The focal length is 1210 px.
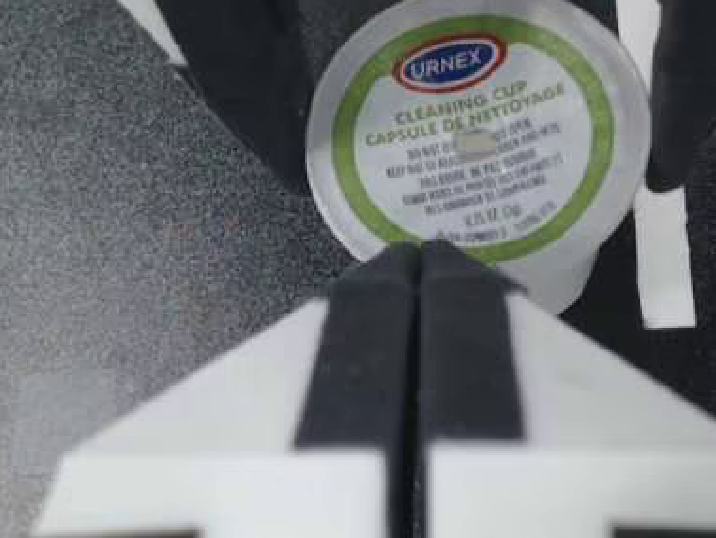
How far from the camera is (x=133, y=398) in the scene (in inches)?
8.25

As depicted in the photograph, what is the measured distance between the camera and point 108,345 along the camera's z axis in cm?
21.4

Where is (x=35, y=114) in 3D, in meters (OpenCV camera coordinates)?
(-0.062, -0.030, 0.234)

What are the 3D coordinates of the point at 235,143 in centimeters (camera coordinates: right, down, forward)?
(-2.2, -2.3, 22.4)

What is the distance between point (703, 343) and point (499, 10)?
8.1 cm

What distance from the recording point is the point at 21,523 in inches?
8.08

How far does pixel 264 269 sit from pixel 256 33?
0.085 meters

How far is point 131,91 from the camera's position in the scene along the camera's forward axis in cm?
23.2

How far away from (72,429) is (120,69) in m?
0.071

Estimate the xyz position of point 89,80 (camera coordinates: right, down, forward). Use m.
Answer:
(-0.052, -0.036, 0.235)

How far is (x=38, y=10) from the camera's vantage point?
0.798ft

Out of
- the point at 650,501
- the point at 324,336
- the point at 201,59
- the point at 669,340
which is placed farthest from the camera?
the point at 669,340

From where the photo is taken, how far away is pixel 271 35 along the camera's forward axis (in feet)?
0.445

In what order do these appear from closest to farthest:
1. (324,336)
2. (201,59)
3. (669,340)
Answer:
(324,336) → (201,59) → (669,340)

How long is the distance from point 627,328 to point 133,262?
8.8 centimetres

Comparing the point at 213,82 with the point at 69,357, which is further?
the point at 69,357

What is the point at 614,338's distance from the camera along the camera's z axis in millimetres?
199

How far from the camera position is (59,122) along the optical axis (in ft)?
0.764

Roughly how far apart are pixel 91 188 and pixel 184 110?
23 millimetres

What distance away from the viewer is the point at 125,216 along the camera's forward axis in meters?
0.223

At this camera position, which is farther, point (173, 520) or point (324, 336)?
point (324, 336)

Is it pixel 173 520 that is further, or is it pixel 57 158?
pixel 57 158

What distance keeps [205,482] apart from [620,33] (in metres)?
0.168
